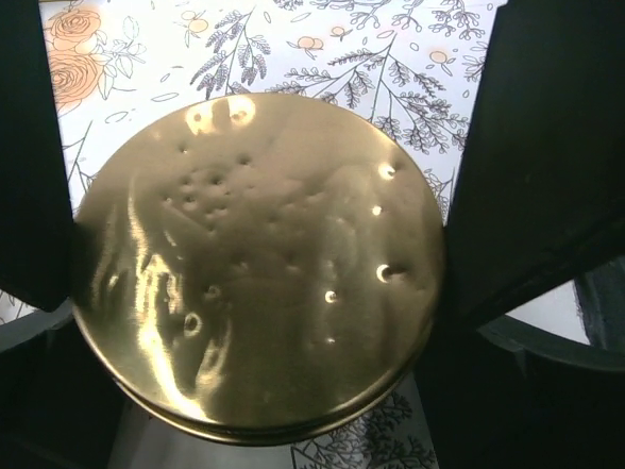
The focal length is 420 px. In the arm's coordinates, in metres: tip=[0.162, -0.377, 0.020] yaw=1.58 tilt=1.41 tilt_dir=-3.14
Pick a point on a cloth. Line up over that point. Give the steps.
Cloth: pixel (296, 40)
Going straight down, the gripper lands at: (272, 275)
Error right in the picture: about 0.011 m
Error up in the picture: about 0.137 m
Picture right, in the arm's axes = (cos(yaw), sin(yaw)) = (cos(1.58), sin(1.58)) = (-0.009, 1.000)
Picture up, in the arm's axes = (-sin(yaw), cos(yaw)) = (-1.000, -0.009)
Move = error right * picture right + error up * picture up = 0.011 * (-0.009, 1.000) + 0.137 * (-1.000, -0.009) = (-0.137, 0.010) m
Target = tip + move = (0.162, -0.377) + (-0.137, 0.010) = (0.025, -0.367) m
Distance to move = sqrt((-0.137)^2 + 0.010^2) = 0.137 m
Lined up before moving (within 0.02 m)? 0.137 >= 0.02, so no
